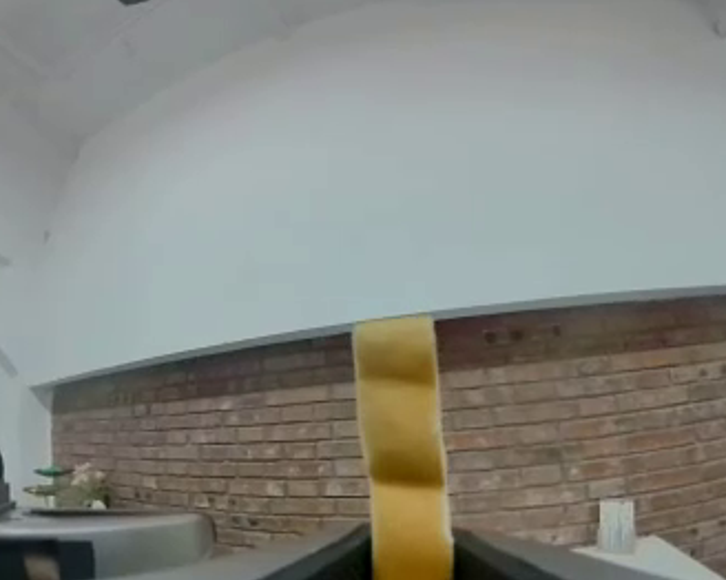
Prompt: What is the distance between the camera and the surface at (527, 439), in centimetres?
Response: Looks like 74 centimetres.

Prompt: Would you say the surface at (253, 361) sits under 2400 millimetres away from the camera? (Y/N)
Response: Y

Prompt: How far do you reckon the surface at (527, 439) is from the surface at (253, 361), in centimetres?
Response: 89 centimetres or so.

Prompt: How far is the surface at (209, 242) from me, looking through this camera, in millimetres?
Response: Its depth is about 1129 millimetres.

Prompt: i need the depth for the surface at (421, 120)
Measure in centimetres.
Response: Roughly 106 centimetres.

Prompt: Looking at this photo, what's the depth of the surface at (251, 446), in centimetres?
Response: The surface at (251, 446) sits about 100 centimetres away.

